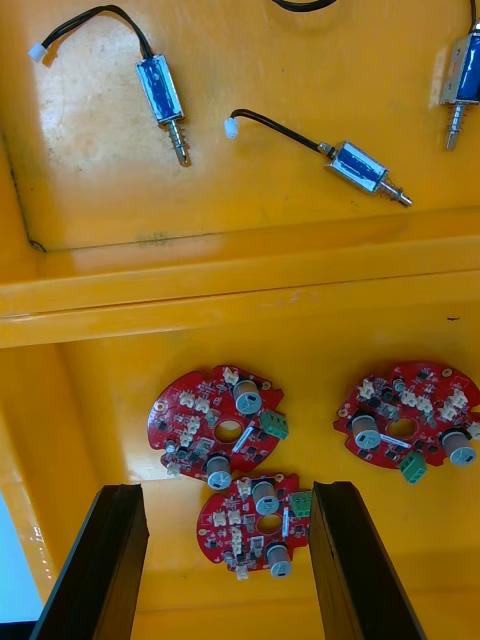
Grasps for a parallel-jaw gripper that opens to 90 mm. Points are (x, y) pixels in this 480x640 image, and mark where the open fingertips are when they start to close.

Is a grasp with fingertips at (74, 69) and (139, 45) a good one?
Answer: No

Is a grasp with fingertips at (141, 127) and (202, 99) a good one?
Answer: Yes

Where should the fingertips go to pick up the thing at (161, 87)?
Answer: [[139, 126], [202, 101]]

